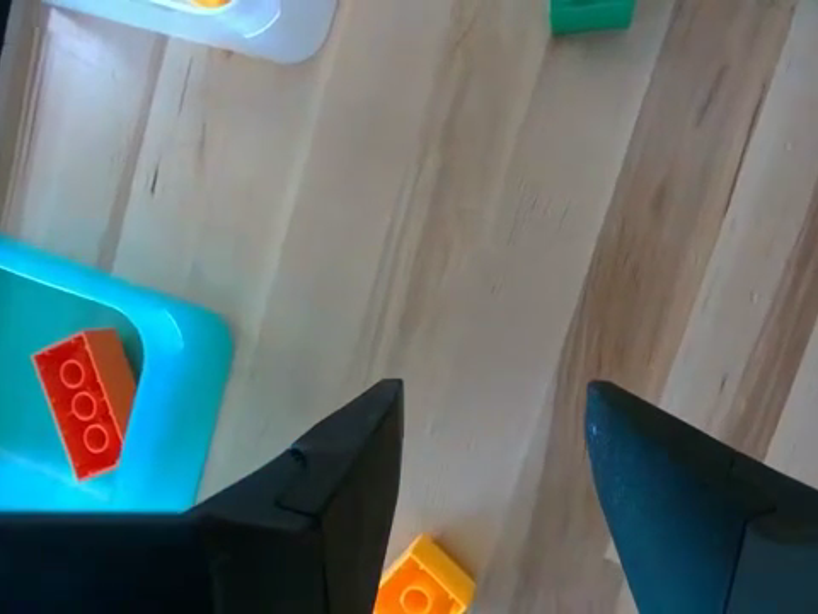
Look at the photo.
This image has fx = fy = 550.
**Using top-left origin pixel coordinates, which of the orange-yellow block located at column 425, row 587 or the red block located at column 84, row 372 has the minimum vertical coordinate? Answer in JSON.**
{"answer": "the red block"}

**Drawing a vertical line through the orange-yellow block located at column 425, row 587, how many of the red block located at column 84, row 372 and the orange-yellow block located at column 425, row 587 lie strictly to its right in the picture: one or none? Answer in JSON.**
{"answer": "none"}

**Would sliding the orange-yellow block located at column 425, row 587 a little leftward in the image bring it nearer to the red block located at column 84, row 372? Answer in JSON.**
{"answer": "yes"}

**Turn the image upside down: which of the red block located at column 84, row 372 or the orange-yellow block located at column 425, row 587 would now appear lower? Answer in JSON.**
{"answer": "the red block"}

